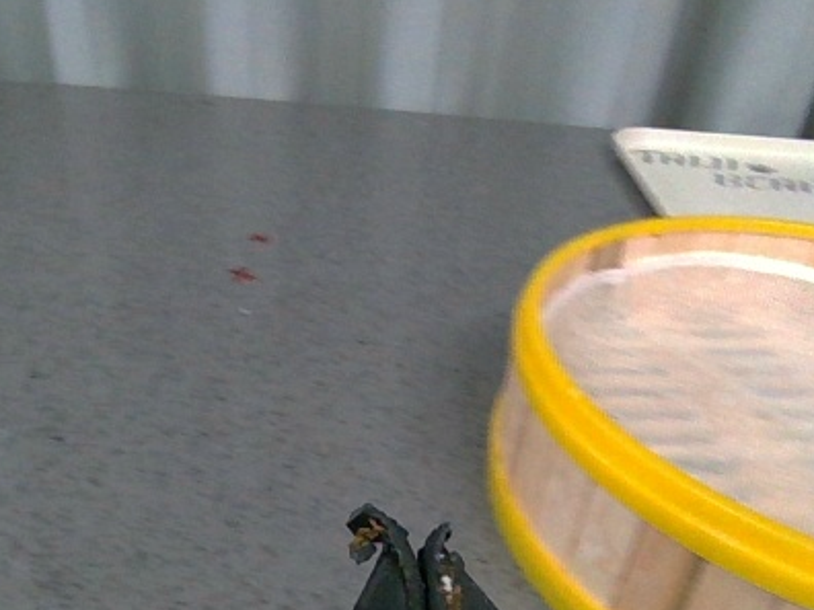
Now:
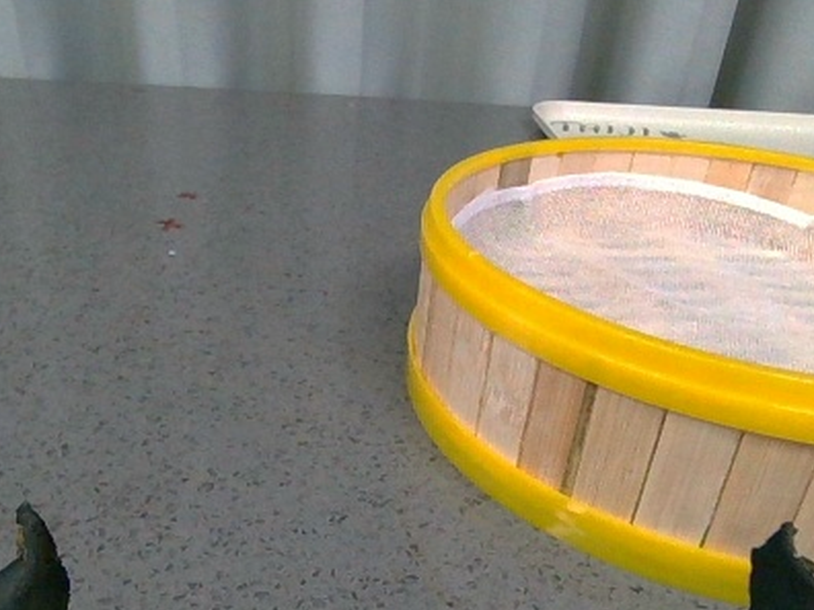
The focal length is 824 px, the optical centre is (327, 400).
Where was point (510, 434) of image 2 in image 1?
[605, 581]
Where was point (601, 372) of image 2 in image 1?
[714, 551]
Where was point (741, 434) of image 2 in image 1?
out of view
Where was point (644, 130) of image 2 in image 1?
[732, 166]
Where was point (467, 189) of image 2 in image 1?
[558, 278]
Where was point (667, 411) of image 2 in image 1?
[786, 601]
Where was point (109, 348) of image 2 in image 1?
[184, 430]
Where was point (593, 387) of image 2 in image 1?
[703, 561]
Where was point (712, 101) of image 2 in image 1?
[806, 125]
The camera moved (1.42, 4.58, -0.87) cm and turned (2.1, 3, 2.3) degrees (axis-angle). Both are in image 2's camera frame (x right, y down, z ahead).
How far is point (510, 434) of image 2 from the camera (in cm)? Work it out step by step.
In image 1: (605, 581)
Lens distortion: small
Corrected for the turn = (605, 581) rotated by (-2.1, -3, -2.3) degrees = (567, 599)
Parallax in y = 599 - 434 = 165 px
Pixels from centre = 599 - 400 = 199 px
Depth = (focal length * move down - pixels from centre * move ahead) / parallax = (824 * 4.58 - 199 * (-0.87)) / 165 = (3773.92 - (-173.13)) / 165 = 3947.05 / 165 = 23.9 cm
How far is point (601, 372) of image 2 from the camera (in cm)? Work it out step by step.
In image 1: (714, 551)
Lens distortion: small
Corrected for the turn = (714, 551) rotated by (-2.1, -3, -2.3) degrees = (671, 564)
Parallax in y = 564 - 372 = 192 px
Pixels from centre = 564 - 400 = 164 px
Depth = (focal length * move down - pixels from centre * move ahead) / parallax = (824 * 4.58 - 164 * (-0.87)) / 192 = (3773.92 - (-142.68)) / 192 = 3916.6 / 192 = 20.4 cm
